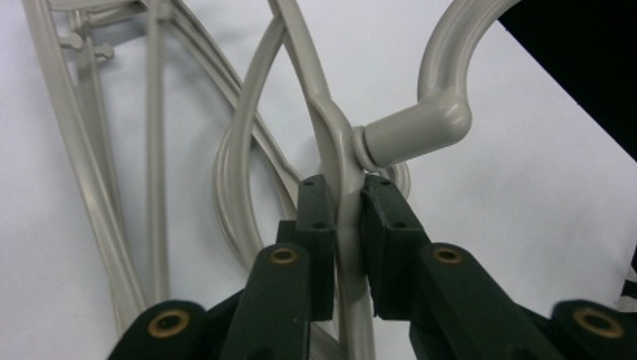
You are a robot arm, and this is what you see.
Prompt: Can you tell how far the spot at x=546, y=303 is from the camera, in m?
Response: About 0.269 meters.

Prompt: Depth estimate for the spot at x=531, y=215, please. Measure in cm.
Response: 30.2 centimeters, roughly.

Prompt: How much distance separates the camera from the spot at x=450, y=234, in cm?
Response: 25.9 centimeters, roughly.

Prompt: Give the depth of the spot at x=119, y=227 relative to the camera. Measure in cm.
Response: Around 17.1 centimeters.

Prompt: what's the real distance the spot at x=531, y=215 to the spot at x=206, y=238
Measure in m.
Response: ~0.279 meters

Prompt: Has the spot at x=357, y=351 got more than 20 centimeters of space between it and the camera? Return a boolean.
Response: False

